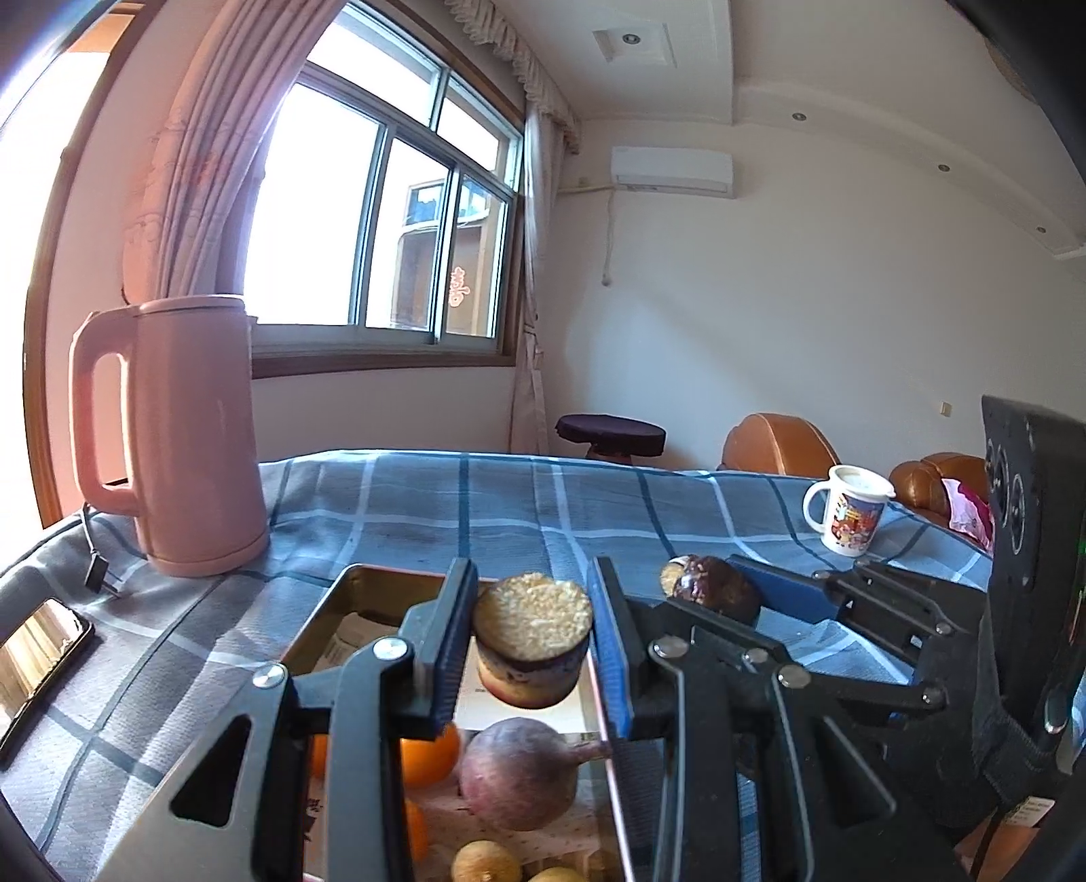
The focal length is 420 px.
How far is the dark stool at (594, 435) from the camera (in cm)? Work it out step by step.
True span ≈ 58.5 cm
Opposite edges: (556, 430), (664, 446)
Span in the image = √((664 − 556)² + (446 − 430)²) = 109 px
Depth = focal length × true span ÷ span in the image = 420 × 58.5 ÷ 109 = 225.4 cm
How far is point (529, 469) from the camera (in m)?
0.470
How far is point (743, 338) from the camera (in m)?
2.213
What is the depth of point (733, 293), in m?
2.170
